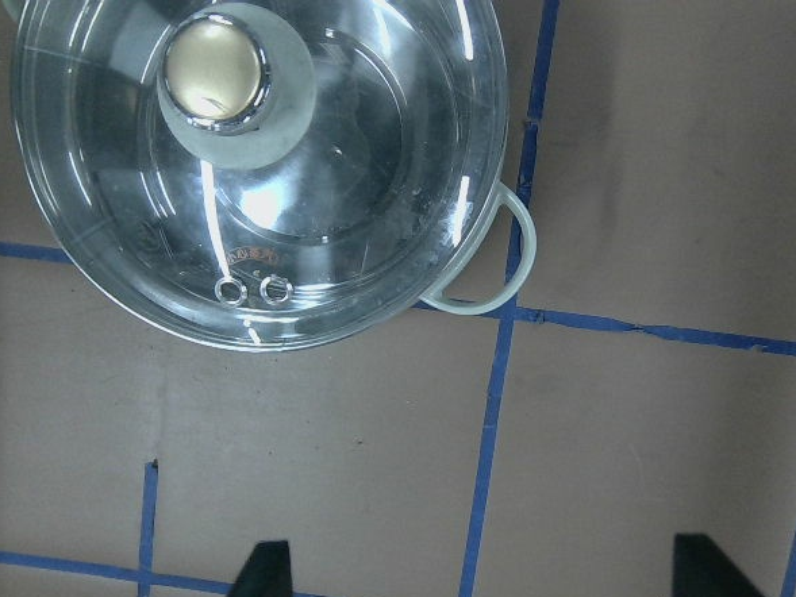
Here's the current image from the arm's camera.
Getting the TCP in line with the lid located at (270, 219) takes 11 centimetres left and 10 centimetres up.
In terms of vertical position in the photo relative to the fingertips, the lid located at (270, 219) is further up.
